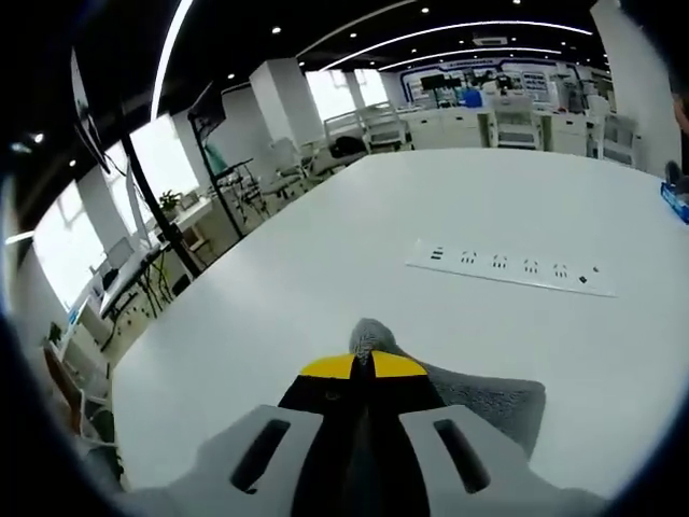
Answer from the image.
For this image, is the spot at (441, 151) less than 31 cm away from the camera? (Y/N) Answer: N
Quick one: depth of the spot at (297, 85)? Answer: 354.2 cm
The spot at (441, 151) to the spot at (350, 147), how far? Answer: 180.3 cm
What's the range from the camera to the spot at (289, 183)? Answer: 272.9 cm
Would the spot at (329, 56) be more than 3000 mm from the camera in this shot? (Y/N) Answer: Y
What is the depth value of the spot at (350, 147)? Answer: 228.9 cm
